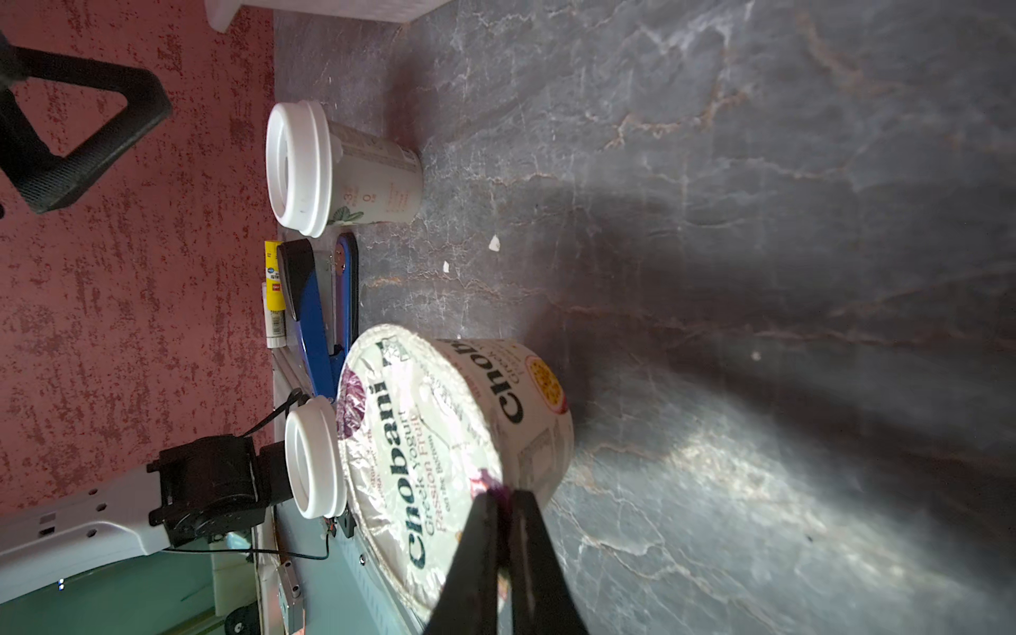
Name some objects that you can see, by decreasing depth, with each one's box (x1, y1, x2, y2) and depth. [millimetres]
- yellow glue stick: [262, 283, 287, 349]; 552 mm
- yellow glue stick: [265, 241, 285, 312]; 535 mm
- blue stapler: [278, 233, 358, 401]; 338 mm
- white paper cup: [266, 101, 423, 238]; 188 mm

